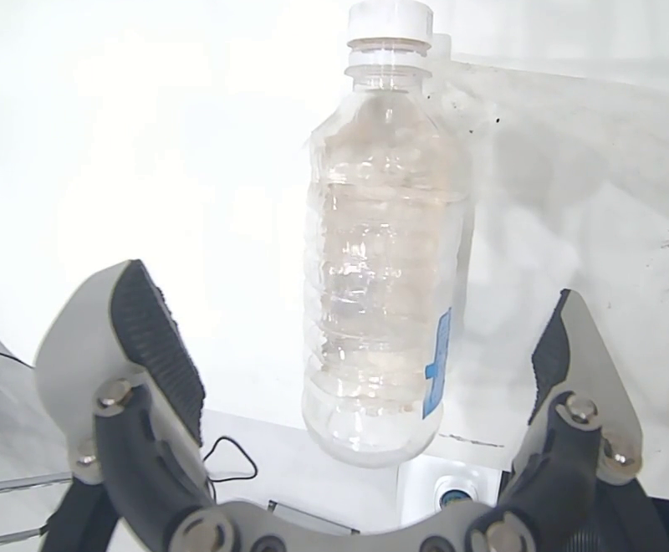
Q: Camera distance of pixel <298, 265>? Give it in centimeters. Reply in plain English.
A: The z-distance from the camera to pixel <298, 265> is 21.6 centimeters.
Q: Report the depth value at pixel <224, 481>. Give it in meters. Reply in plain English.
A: The camera sees pixel <224, 481> at a depth of 1.173 meters.
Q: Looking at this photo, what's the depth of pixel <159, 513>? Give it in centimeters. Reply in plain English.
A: Pixel <159, 513> lies at roughly 6.6 centimeters from the camera.
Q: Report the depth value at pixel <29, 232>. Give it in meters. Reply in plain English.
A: Measured from the camera, pixel <29, 232> is 0.261 meters away.
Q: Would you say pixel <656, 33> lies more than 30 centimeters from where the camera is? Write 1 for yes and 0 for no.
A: 0
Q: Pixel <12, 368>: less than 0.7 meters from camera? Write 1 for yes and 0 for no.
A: 0
